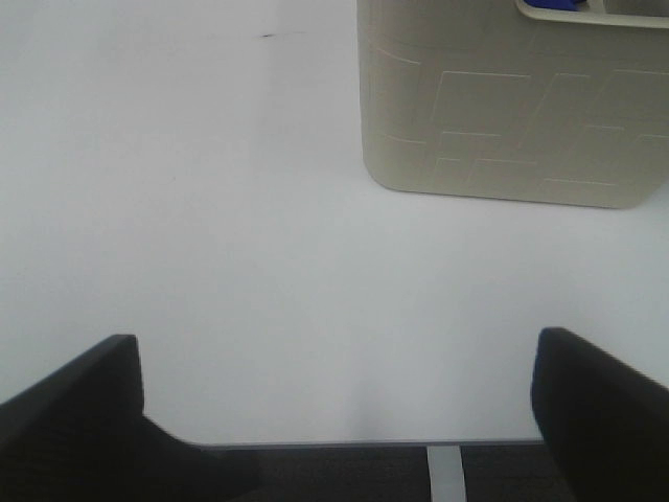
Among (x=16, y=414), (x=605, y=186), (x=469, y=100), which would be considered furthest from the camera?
(x=605, y=186)

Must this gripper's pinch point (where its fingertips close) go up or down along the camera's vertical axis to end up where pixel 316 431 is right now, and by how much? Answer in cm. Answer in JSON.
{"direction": "down", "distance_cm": 8.0}

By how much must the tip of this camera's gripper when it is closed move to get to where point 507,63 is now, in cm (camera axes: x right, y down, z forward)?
(8.5, -11.5, 14.1)

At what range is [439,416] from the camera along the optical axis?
0.30 metres

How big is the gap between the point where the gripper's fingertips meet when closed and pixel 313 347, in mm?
204

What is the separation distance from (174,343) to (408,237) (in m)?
0.17

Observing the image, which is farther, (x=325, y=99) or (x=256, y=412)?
(x=325, y=99)

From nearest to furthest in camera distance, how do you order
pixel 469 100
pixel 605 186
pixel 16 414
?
pixel 16 414 < pixel 469 100 < pixel 605 186

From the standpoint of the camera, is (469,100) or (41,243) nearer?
(469,100)

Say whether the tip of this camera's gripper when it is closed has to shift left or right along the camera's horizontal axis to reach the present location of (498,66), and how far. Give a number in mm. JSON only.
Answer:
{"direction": "right", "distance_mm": 81}

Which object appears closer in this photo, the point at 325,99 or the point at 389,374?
the point at 389,374

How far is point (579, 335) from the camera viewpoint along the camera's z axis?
1.073 feet

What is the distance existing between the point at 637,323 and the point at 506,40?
20.2 centimetres

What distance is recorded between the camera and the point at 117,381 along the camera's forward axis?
110mm

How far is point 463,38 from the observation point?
0.25m

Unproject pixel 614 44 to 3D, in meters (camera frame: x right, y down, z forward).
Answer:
(0.129, -0.087, 0.245)

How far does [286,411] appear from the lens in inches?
11.83

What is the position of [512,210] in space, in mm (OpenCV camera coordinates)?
(127, -16, 374)

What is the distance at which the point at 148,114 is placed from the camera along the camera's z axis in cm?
42.0

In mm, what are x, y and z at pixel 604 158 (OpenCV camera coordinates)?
(164, -45, 321)

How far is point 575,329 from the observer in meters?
0.33

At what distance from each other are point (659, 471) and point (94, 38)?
1.685 ft

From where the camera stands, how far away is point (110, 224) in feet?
1.20

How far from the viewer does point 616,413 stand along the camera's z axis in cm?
9.0

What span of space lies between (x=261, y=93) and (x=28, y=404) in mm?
376

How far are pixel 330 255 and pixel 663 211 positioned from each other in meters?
0.24

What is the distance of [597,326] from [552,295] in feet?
0.10
